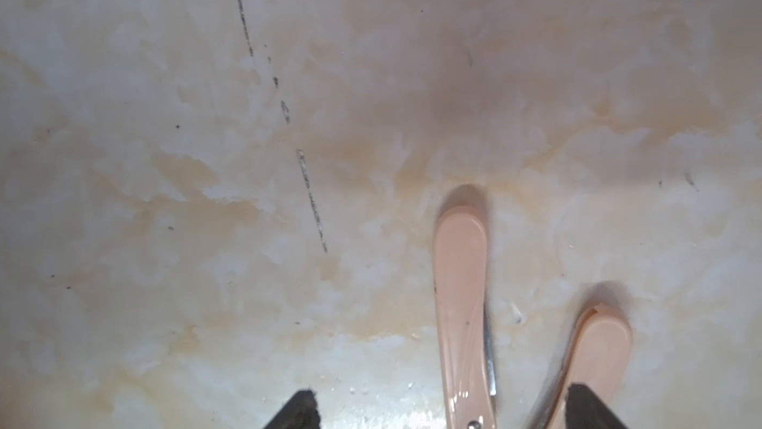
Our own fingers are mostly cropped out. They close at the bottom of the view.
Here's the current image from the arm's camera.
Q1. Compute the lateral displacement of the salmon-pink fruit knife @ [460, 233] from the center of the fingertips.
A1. 1.0 centimeters right

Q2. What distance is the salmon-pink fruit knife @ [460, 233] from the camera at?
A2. approx. 15.1 centimeters

